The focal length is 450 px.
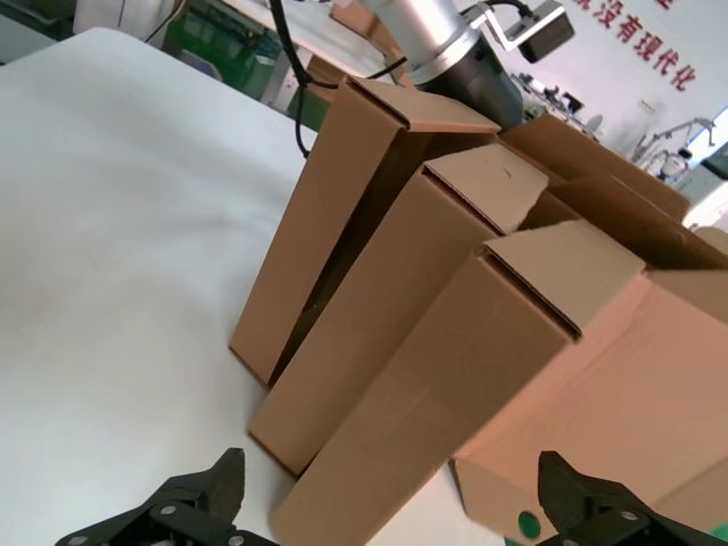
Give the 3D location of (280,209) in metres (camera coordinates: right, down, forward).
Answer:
(-0.112, -0.086, 0.582)

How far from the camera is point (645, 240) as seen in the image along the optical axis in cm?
35.4

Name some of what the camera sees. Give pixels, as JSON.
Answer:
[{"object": "box", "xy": [393, 478]}]

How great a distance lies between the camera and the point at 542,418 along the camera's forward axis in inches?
15.97

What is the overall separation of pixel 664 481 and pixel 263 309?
1.244 feet

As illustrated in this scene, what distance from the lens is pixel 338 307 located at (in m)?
0.263

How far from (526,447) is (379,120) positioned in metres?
0.336

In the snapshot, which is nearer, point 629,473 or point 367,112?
point 367,112

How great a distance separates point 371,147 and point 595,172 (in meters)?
0.213

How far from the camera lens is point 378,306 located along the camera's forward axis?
9.79 inches

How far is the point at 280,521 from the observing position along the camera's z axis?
28.9 centimetres

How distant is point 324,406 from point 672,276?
10.96 inches

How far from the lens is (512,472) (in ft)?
1.415

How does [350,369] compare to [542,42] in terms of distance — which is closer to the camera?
[350,369]

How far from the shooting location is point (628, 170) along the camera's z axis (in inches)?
13.64

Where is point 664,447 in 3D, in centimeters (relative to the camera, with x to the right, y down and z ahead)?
(25.7, 14.8, 37.9)

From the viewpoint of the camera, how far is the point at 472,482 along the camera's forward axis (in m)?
0.411
